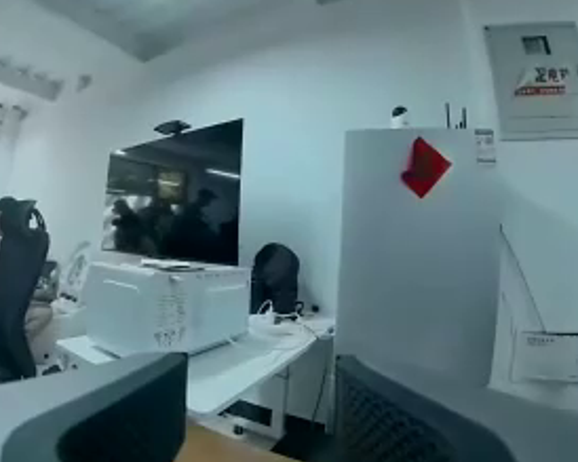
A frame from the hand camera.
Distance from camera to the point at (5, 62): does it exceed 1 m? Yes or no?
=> Yes.
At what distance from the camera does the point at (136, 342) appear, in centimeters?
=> 73.9
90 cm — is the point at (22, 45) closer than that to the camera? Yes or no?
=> No.
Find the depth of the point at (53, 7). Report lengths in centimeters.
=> 157.9
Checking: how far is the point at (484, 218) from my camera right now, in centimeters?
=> 92.6
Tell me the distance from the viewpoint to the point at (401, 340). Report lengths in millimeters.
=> 976
